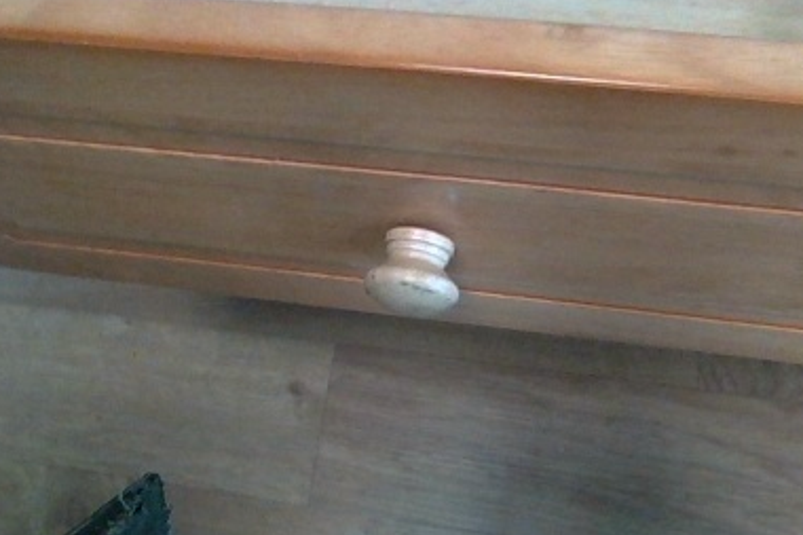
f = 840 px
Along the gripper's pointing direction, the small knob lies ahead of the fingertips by 11.2cm.
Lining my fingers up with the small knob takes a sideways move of 1.3cm left.
